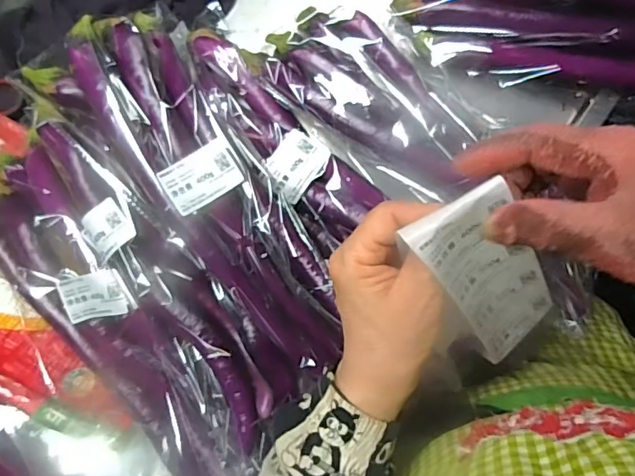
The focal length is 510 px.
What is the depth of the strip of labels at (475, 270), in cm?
32.3
